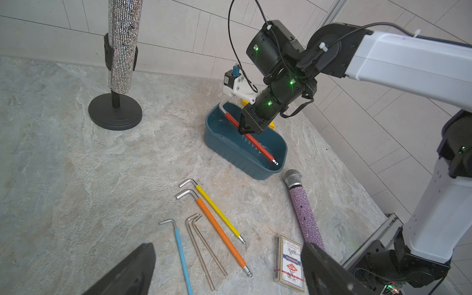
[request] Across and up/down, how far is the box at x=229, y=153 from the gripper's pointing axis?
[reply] left by 0.2cm, then down by 10.4cm
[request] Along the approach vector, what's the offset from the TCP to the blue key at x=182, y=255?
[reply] 11.8cm
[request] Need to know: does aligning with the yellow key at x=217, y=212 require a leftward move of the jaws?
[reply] yes
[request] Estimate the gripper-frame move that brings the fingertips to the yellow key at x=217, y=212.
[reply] left by 2.7cm, then down by 17.4cm, then forward by 19.7cm
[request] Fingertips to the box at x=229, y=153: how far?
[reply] 33.1cm
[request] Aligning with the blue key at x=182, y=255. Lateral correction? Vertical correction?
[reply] left by 8.3cm, then down by 18.8cm
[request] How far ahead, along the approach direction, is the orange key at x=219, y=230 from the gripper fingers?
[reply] 16.5cm
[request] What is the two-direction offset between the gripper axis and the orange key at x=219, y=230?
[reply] left by 2.2cm, then down by 18.8cm
